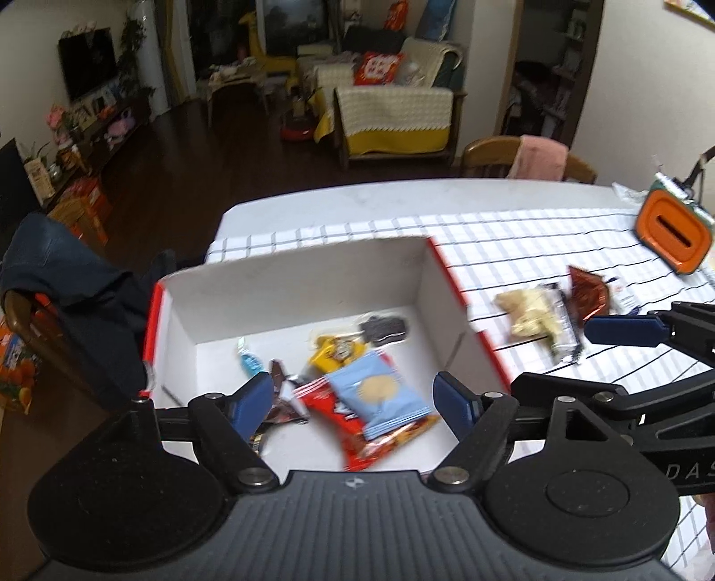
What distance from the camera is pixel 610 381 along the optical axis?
334mm

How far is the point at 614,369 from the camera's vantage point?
345mm

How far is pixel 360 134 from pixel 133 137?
2871 mm

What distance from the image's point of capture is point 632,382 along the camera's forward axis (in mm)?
329

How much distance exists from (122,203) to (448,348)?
8.263ft

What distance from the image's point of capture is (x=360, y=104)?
5.609 feet

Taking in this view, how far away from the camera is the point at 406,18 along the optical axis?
218.0 cm

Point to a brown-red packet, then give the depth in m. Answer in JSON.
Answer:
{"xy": [590, 291], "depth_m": 0.377}

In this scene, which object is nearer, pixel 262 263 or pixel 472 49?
pixel 262 263

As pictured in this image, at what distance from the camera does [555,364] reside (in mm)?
357

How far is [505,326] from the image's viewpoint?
39.6 centimetres

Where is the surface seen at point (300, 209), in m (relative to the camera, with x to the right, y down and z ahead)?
(-0.090, -0.150, 0.552)

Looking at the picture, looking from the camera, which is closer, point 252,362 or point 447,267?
point 447,267

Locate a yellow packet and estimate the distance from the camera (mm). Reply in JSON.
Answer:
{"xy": [335, 353], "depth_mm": 332}

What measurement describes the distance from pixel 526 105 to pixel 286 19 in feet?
10.670

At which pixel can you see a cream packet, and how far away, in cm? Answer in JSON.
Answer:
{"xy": [529, 313], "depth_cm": 35.9}

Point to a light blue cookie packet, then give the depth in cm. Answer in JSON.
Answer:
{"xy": [382, 393], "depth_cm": 28.0}

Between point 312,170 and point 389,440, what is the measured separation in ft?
6.758

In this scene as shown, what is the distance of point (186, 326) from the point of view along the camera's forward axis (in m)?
0.342

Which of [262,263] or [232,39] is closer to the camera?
[262,263]

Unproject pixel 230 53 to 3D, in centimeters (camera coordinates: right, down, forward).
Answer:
(-167.3, -330.2, 340.5)

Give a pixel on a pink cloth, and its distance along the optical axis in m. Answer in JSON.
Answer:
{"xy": [540, 156], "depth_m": 0.769}

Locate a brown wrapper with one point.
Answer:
(279, 398)
